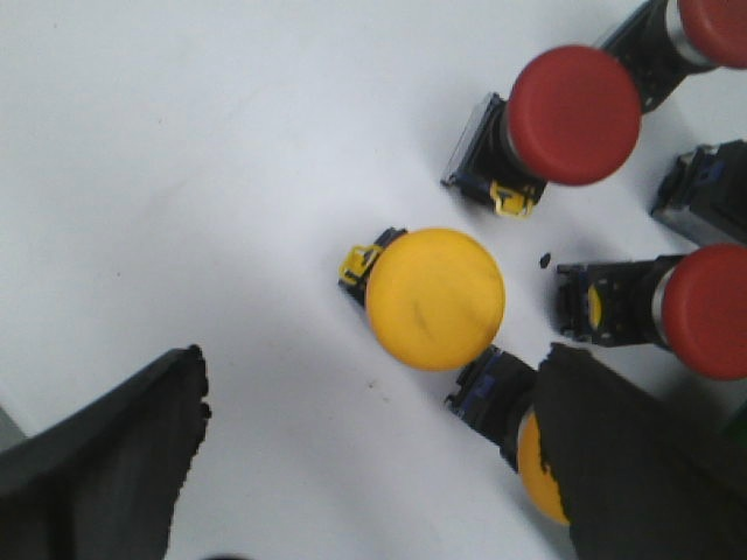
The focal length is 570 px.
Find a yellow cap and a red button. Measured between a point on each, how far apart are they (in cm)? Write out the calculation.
Yellow cap: pixel (434, 292), depth ≈ 15.2 cm
Red button: pixel (574, 104), depth ≈ 15.8 cm
Gap across the image ≈ 6.4 cm
Depth gap = 15.8 − 15.2 = 0.6 cm
Straight-line distance = √(gap across the image² + depth gap²) = √(6.4² + 0.6²) = 6.4 cm
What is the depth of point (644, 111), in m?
0.204
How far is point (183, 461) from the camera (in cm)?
10.7
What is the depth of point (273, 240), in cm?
22.0
